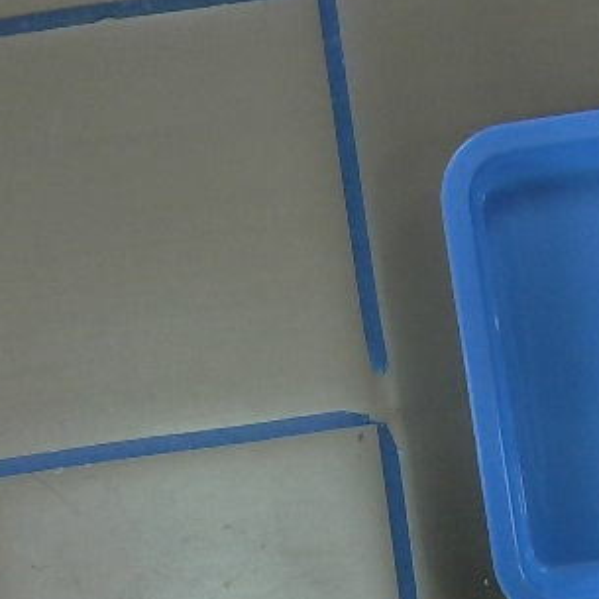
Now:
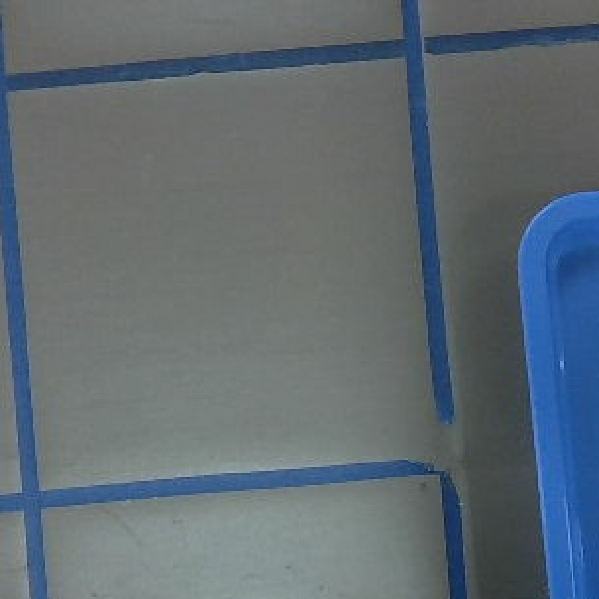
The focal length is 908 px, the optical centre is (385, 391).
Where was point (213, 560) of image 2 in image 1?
[151, 524]
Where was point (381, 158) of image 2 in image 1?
[298, 100]
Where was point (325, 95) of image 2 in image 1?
[235, 37]
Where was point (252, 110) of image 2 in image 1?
[160, 58]
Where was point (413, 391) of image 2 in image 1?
[344, 341]
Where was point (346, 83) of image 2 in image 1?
[256, 23]
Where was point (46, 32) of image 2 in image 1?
out of view
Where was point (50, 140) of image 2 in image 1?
out of view
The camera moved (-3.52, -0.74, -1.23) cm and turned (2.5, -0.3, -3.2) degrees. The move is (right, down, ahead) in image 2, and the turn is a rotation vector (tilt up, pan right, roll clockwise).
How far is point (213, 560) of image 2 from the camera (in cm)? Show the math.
In image 1: (151, 524)
Lens distortion: small
Without the rotation = (151, 524) rotated by (-2.5, 0.3, 3.2) degrees = (146, 551)
Disparity in x = 146 - 213 = -67 px
Pixels from centre = 146 - 385 = -239 px
Depth = (focal length * move right - pixels from centre * move ahead) / disparity = (908 * (-3.52) - (-239) * (-1.23)) / (-67) = (-3196.16 - 293.97) / (-67) = -3490.13 / (-67) = 52.1 cm
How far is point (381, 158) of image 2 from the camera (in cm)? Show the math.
In image 1: (298, 100)
Lens distortion: small
Without the rotation = (298, 100) rotated by (-2.5, 0.3, 3.2) degrees = (319, 139)
Disparity in x = 319 - 381 = -62 px
Pixels from centre = 319 - 385 = -66 px
Depth = (focal length * move right - pixels from centre * move ahead) / disparity = (908 * (-3.52) - (-66) * (-1.23)) / (-62) = (-3196.16 - 81.18) / (-62) = -3277.34 / (-62) = 52.9 cm
